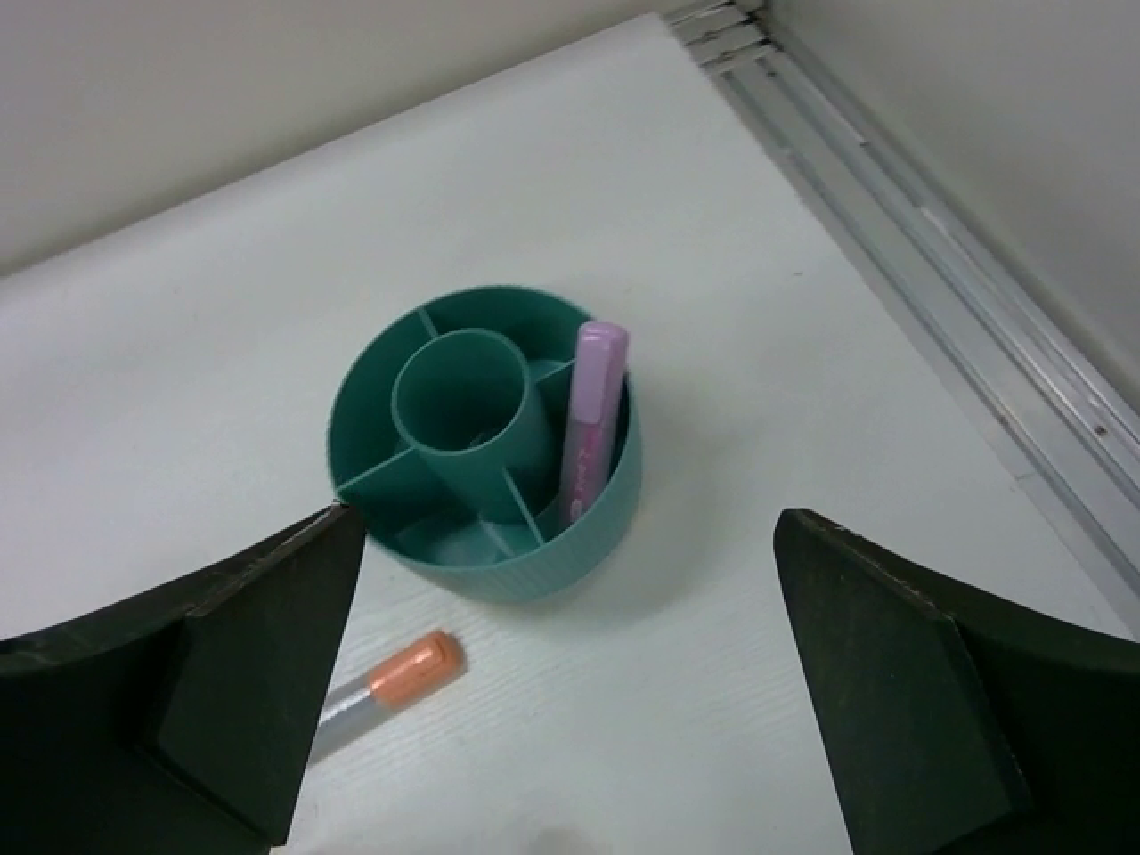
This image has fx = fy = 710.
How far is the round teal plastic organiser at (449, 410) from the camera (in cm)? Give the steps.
Actual size ≈ 15.8 cm
Opposite edges: (408, 315), (571, 583)
Size in the image = sqrt((571 - 408)^2 + (583 - 315)^2) = 314 px
Distance from the camera = focal length * actual size / size in the image = 710 * 15.8 / 314 = 35.7 cm
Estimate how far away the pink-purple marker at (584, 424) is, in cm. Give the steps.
Actual size ≈ 2.2 cm
Opposite edges: (568, 422), (616, 428)
Size in the image = sqrt((616 - 568)^2 + (428 - 422)^2) = 48 px
Distance from the camera = focal length * actual size / size in the image = 710 * 2.2 / 48 = 32.5 cm
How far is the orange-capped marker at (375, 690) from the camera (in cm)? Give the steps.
Actual size ≈ 2.6 cm
Opposite edges: (366, 674), (391, 715)
Size in the image = sqrt((391 - 366)^2 + (715 - 674)^2) = 48 px
Distance from the camera = focal length * actual size / size in the image = 710 * 2.6 / 48 = 38.5 cm
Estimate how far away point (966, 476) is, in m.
0.366
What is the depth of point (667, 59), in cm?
54.6
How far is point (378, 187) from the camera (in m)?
0.538
